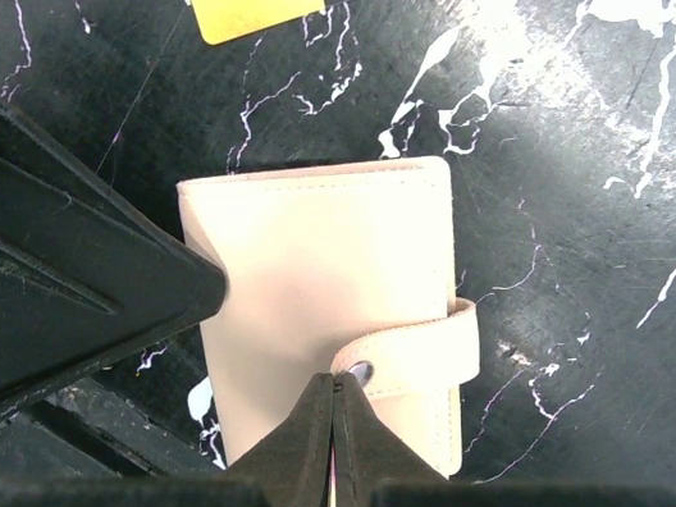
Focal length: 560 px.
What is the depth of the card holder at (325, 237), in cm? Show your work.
Actual size ≈ 8.2 cm
Opposite edges: (203, 339), (475, 312)
Size in the image = √((475 - 203)² + (339 - 312)²) = 273 px
Depth = focal length · actual size / size in the image = 560 · 8.2 / 273 = 16.8 cm
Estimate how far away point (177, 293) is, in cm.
14.5
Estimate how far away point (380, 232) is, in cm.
15.1
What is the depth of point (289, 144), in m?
0.16
